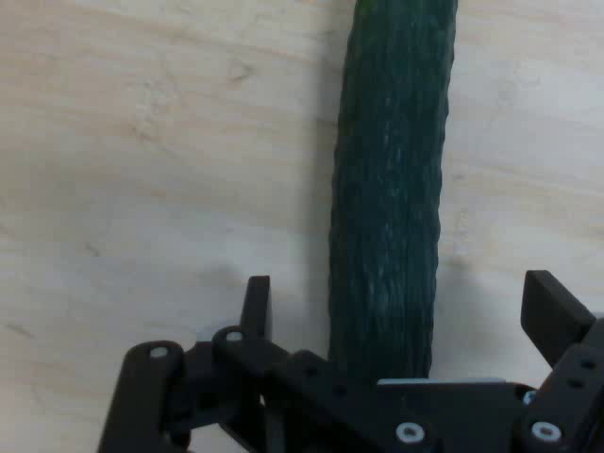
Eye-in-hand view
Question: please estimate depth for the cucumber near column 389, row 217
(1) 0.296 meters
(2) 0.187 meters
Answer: 2

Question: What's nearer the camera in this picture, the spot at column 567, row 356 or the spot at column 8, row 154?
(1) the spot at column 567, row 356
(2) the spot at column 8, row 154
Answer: 1

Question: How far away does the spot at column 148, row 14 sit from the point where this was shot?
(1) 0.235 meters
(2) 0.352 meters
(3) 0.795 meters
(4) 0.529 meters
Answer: 1

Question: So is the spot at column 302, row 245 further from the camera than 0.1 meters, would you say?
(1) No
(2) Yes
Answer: 2

